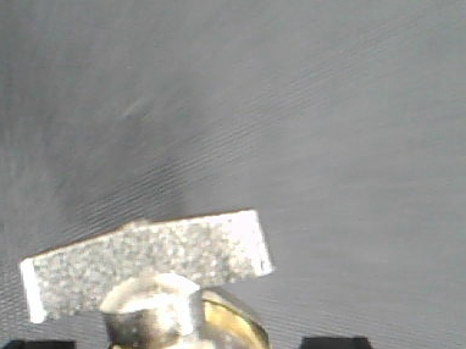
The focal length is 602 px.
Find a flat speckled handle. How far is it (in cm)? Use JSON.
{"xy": [150, 261], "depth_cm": 10.8}
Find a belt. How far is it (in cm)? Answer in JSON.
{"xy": [388, 124], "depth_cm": 20.0}
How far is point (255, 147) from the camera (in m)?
0.20
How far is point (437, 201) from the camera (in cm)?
20.3
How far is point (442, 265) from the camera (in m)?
0.20
